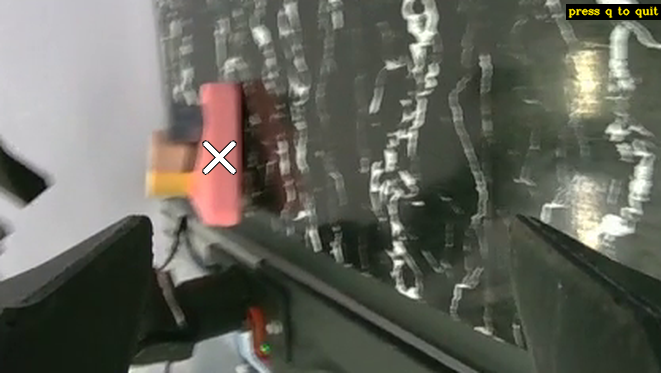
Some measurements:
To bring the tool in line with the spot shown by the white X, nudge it left.
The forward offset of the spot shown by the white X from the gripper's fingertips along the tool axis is two hundred eighty-seven millimetres.
